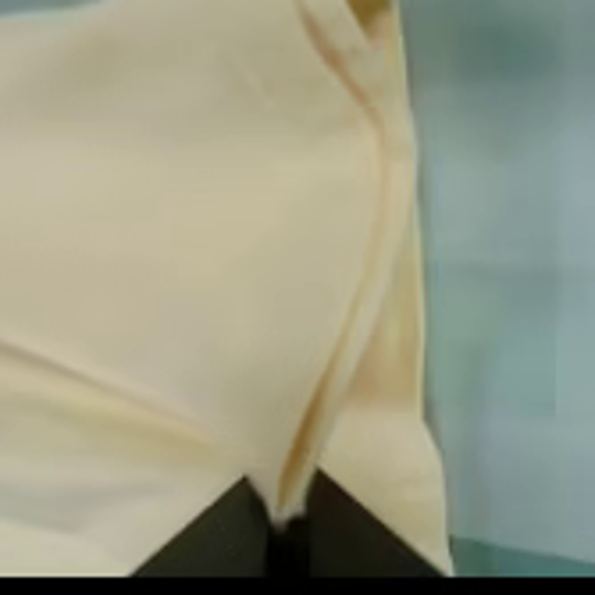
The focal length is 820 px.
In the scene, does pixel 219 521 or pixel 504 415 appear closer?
pixel 219 521

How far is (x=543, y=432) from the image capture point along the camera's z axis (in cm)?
21.0

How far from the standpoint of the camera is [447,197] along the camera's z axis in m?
0.192

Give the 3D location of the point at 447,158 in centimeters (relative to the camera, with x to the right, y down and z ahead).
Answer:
(3.4, -3.2, 18.9)

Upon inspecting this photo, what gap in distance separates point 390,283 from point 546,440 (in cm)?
5.7

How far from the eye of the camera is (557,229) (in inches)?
7.32

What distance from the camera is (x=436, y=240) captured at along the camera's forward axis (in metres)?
0.199

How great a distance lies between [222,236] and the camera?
0.224 metres

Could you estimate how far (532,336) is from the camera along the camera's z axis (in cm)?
20.0

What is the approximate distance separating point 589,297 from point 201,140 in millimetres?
106

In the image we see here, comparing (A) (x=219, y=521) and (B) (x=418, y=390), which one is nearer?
(A) (x=219, y=521)

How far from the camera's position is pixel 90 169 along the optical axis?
0.231 metres

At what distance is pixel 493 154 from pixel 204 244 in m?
0.083

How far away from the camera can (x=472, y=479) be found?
8.83 inches

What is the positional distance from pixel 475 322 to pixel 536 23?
71 mm

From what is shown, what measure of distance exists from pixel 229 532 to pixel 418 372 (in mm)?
85

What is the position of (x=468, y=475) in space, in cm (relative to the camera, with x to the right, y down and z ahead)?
(4.7, 4.9, 22.4)

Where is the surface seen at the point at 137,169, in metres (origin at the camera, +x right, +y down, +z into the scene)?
(-0.045, -0.036, 0.227)

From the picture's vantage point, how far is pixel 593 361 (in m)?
0.196

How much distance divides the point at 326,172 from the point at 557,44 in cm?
6.4
